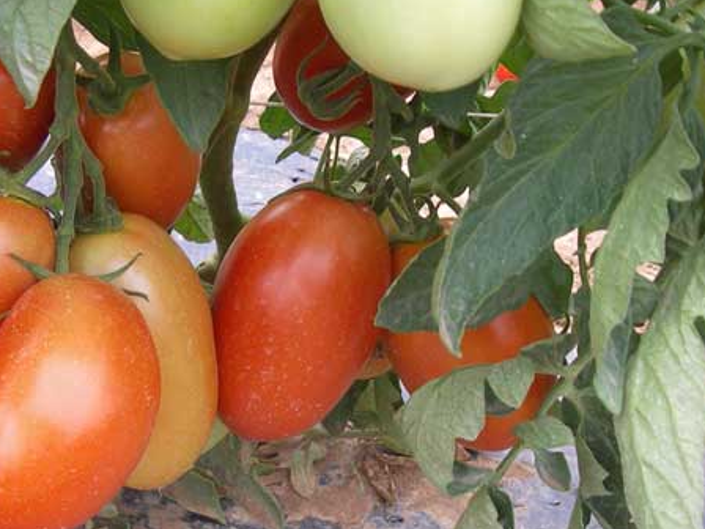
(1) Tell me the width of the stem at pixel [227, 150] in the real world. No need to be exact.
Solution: The stem at pixel [227, 150] has a width of 11 millimeters.
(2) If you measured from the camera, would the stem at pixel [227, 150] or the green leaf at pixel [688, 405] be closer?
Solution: Out of the stem at pixel [227, 150] and the green leaf at pixel [688, 405], closest to the camera is the green leaf.
